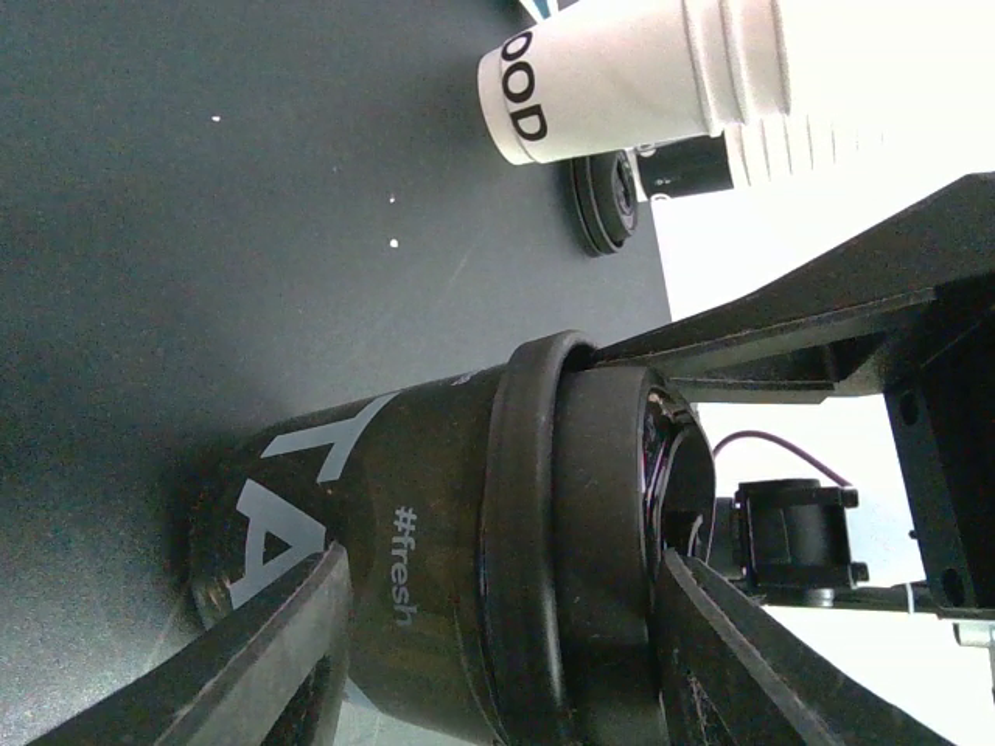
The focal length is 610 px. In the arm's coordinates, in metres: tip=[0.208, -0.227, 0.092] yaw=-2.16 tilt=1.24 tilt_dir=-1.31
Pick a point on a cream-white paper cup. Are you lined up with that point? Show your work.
Cream-white paper cup: pixel (599, 86)
Going straight down, the gripper lands at: (503, 587)
Gap right in the image ≈ 0.128 m
Gap up in the image ≈ 0.224 m
Image right, in the arm's axes = (cos(yaw), sin(yaw)) = (cos(-2.16), sin(-2.16)) = (-0.556, -0.831)
Image up, in the arm's axes = (-sin(yaw), cos(yaw)) = (0.831, -0.556)
Move = gap right × image right + gap up × image up = 0.128 × (-0.556, -0.831) + 0.224 × (0.831, -0.556) = (0.115, -0.231) m
New position = tip + move = (0.208, -0.227) + (0.115, -0.231) = (0.323, -0.458) m
Length of the move = √(0.115² + (-0.231)²) = 0.258 m
Lined up (within 0.02 m)? 0.258 ≥ 0.02, so no
